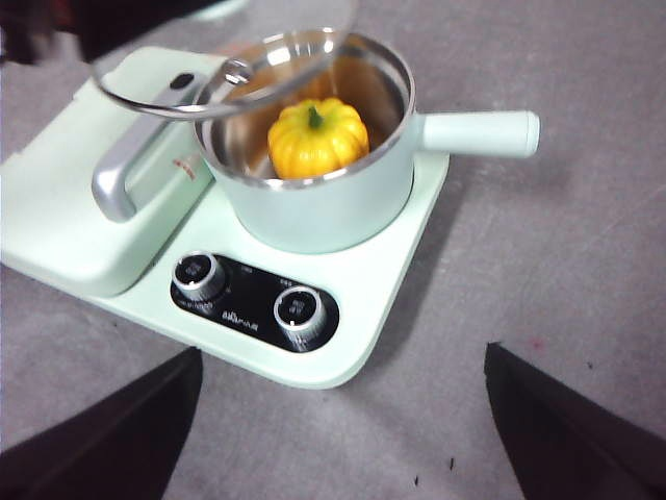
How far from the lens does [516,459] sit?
104 millimetres

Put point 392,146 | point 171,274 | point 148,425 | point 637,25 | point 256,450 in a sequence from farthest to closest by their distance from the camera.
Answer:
point 637,25
point 171,274
point 256,450
point 392,146
point 148,425

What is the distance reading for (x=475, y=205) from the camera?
17.06 inches

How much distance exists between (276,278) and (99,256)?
12.8 centimetres

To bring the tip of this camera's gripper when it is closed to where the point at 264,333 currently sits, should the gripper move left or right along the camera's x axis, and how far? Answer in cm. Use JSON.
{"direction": "left", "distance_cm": 5.4}

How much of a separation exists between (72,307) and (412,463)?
0.324 metres

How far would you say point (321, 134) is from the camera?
356 millimetres

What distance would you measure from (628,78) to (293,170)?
38.4cm

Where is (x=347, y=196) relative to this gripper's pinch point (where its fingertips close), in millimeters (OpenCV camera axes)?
(3, -64, 185)

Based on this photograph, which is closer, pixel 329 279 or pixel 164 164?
pixel 329 279

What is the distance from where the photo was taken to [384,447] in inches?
12.99

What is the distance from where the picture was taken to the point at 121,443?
86 millimetres

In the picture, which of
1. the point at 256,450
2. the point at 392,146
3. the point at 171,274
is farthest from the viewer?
the point at 171,274

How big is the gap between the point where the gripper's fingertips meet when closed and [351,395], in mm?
243

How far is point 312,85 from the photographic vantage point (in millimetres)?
388

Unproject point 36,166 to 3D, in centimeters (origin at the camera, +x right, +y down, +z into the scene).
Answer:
(-26.2, -7.1, 40.6)

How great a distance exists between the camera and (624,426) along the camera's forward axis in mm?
81

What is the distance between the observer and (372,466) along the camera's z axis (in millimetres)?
324

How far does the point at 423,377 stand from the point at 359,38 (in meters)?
0.256

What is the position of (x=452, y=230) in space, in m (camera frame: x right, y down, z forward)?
(0.100, -0.016, 0.421)

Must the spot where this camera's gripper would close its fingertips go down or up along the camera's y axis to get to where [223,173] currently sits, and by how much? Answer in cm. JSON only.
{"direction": "up", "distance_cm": 7.9}

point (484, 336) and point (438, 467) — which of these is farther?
point (484, 336)

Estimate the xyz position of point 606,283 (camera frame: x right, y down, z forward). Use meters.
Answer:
(0.211, 0.028, 0.375)

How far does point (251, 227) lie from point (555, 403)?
298mm

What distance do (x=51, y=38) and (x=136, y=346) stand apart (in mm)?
242

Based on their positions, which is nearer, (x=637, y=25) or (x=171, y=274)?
(x=171, y=274)

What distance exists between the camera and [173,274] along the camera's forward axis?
34.0 cm
